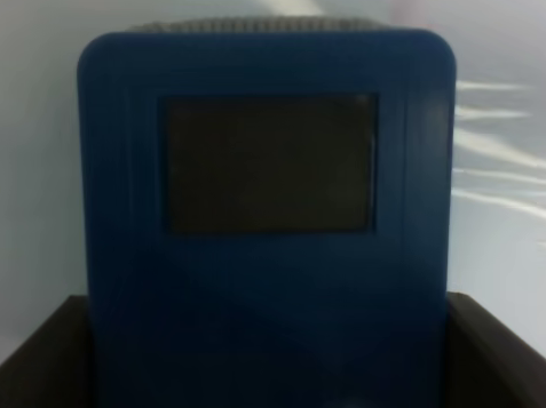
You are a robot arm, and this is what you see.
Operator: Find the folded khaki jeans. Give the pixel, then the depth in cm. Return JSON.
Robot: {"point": null, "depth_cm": null}
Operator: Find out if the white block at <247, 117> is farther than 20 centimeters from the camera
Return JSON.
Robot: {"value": null}
